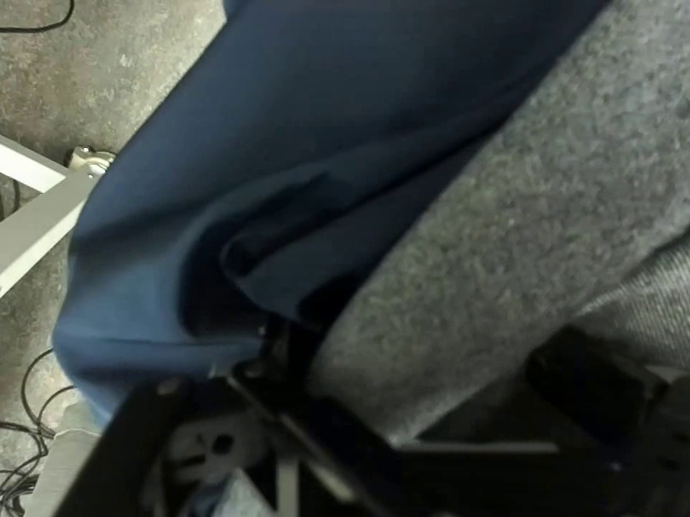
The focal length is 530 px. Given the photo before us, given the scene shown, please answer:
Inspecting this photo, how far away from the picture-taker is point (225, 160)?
5.49 inches

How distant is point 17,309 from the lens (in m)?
1.16

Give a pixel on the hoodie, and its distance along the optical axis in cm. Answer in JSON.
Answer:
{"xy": [481, 251], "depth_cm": 10.7}

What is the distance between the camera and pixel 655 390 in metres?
0.12

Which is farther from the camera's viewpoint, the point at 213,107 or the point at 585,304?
the point at 213,107

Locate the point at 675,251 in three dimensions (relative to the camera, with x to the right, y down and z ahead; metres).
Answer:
(0.074, -0.002, 0.123)

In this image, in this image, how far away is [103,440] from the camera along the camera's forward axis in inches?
3.66

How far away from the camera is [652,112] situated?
0.11 metres

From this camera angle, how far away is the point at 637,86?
0.354ft

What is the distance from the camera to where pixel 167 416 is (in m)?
0.10

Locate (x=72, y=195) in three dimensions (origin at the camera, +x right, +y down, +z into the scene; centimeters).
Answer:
(-44.1, -10.2, 82.8)

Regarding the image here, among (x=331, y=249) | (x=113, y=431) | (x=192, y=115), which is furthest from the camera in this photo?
(x=192, y=115)

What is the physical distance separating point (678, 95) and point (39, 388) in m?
1.45

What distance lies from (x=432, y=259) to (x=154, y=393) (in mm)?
64

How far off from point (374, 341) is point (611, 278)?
1.95 inches

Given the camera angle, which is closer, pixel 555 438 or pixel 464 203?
pixel 464 203

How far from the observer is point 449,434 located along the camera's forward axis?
0.409 ft
